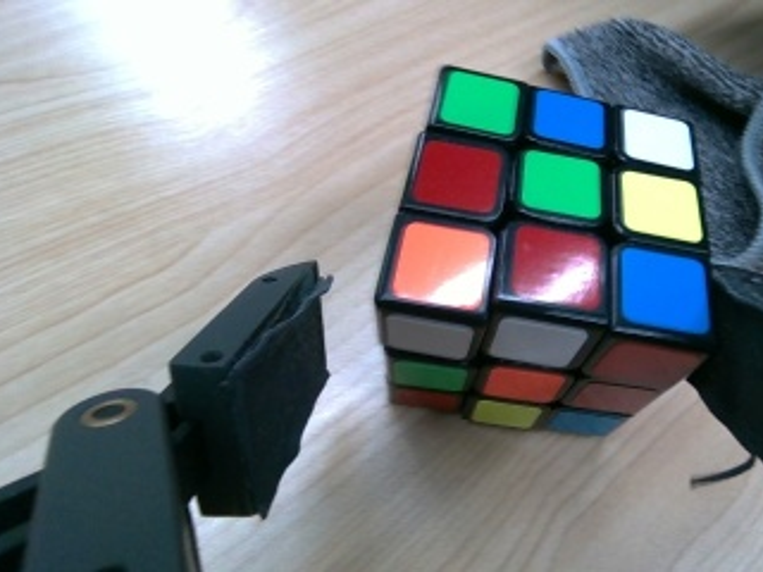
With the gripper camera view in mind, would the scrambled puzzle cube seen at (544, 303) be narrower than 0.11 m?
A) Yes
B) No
A
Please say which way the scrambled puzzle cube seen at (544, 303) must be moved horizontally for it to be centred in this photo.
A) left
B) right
A
